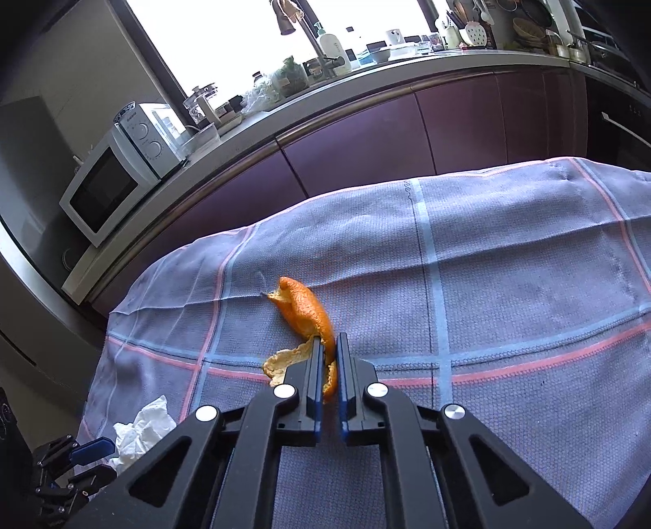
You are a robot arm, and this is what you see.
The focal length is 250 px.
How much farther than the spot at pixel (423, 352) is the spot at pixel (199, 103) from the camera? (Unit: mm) 494mm
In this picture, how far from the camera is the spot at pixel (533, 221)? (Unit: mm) 115mm
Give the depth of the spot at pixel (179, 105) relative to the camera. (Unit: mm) 721mm
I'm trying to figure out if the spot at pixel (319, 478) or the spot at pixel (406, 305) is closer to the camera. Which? The spot at pixel (319, 478)
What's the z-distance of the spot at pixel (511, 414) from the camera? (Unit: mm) 74mm
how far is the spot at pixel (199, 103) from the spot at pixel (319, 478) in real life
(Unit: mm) 971mm
